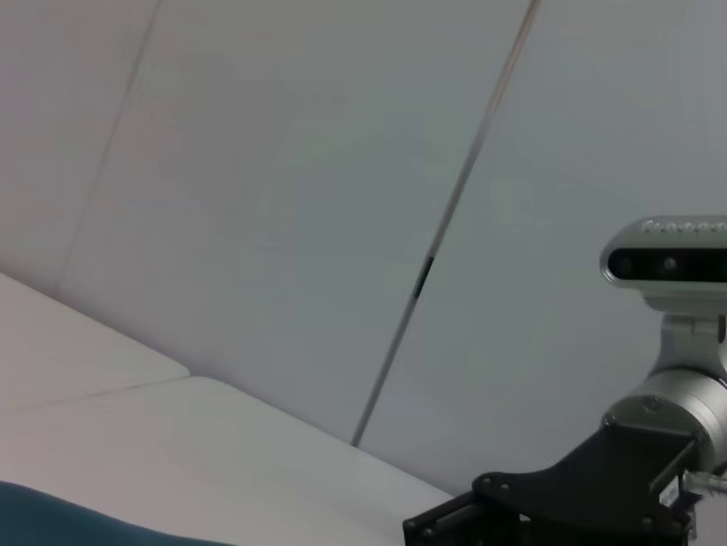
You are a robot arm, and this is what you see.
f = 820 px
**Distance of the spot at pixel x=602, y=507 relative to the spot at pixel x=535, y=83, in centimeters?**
about 54.8 cm

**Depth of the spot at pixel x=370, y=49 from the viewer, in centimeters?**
about 83.5 cm

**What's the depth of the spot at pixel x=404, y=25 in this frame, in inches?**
about 32.5 in

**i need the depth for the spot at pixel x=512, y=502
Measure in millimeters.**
about 326 mm

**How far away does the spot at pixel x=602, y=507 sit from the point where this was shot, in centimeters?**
about 31.4 cm

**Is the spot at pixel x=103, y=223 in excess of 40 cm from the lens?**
yes

